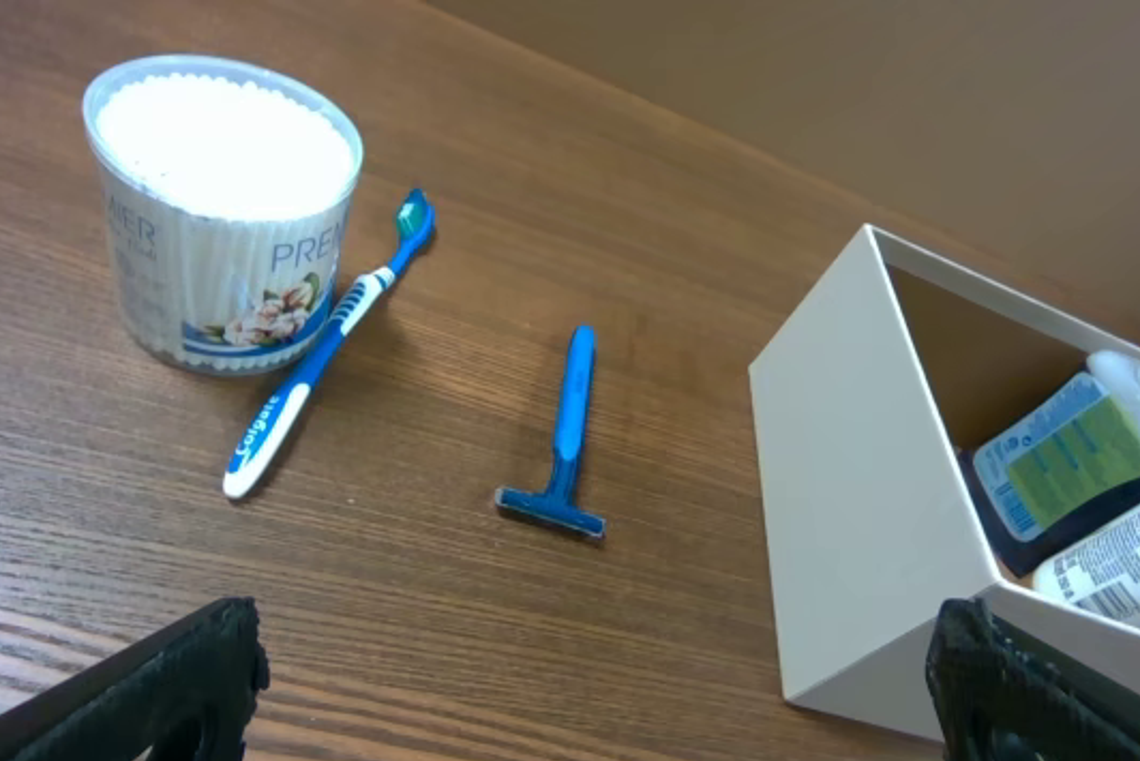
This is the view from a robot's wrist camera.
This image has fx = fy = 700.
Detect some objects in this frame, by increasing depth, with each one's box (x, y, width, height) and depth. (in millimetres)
cotton swab container: [84, 56, 278, 319], 211 mm
blue and white toothbrush: [223, 189, 212, 310], 238 mm
blue razor: [495, 326, 111, 214], 269 mm

